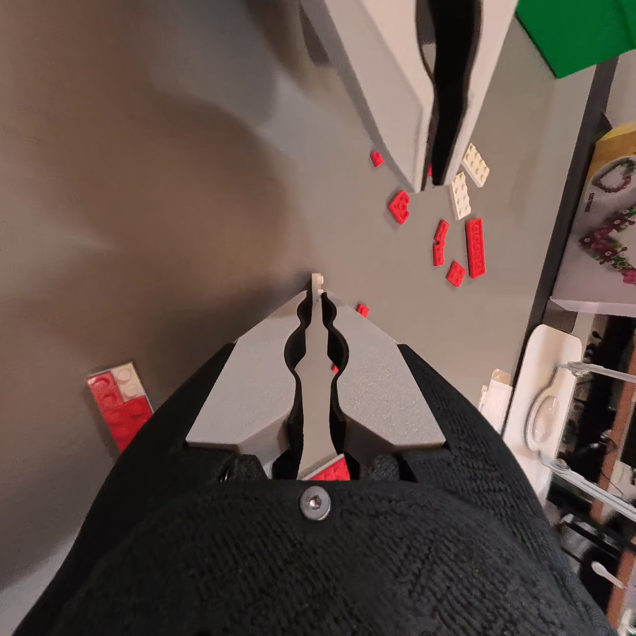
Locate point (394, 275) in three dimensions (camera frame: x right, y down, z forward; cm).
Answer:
(5.5, -3.1, 19.3)

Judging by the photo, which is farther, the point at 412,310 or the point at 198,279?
the point at 412,310

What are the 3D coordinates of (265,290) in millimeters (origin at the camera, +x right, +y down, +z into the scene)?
(-29, -15, 148)

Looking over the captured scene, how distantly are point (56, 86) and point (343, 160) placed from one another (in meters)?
0.128

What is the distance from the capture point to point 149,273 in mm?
121

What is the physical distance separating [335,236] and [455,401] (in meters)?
0.120

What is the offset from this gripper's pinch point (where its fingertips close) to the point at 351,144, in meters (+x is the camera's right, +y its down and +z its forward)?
(0.021, -0.091, 0.007)

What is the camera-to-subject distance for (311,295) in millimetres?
144

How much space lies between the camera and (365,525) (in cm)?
4.7

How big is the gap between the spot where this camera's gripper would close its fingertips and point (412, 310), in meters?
0.091

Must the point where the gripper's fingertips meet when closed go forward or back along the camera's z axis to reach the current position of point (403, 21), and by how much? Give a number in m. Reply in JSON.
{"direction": "back", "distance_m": 0.091}

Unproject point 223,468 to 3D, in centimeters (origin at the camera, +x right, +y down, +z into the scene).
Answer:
(-2.1, 3.4, 6.0)

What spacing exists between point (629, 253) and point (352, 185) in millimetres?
309

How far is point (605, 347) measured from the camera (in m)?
1.168

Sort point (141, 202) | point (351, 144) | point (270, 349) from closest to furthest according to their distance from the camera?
point (270, 349), point (141, 202), point (351, 144)

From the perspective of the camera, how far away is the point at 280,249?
0.149 m

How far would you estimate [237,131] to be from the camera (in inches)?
5.10

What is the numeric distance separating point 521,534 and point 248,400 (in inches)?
2.56

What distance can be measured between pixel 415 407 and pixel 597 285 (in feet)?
1.137

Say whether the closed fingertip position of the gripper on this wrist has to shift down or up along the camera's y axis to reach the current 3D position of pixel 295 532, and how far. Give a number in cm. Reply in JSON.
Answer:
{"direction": "down", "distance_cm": 5.1}

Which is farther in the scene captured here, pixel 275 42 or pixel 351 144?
pixel 351 144

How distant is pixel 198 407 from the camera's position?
0.073 m

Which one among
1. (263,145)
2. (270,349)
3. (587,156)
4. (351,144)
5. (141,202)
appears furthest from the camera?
(587,156)

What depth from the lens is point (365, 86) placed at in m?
0.071

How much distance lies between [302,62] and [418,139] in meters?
0.109

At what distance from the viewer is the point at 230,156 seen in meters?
0.130

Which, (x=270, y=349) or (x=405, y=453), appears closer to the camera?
(x=405, y=453)
